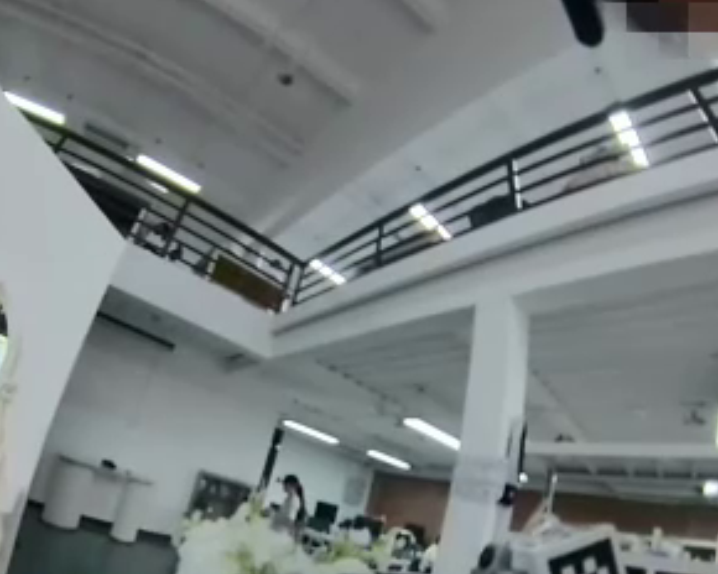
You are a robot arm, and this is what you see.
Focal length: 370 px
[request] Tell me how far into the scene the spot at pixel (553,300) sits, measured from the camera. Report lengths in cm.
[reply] 218.7 centimeters
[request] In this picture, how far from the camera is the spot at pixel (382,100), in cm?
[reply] 531.8 centimeters
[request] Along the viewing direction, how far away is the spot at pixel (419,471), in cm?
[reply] 506.6 centimeters
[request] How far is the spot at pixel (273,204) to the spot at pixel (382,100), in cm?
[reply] 233.9 centimeters
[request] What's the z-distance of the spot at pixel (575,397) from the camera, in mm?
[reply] 3872 millimeters
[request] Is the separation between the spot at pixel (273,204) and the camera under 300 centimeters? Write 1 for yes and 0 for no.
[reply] 0
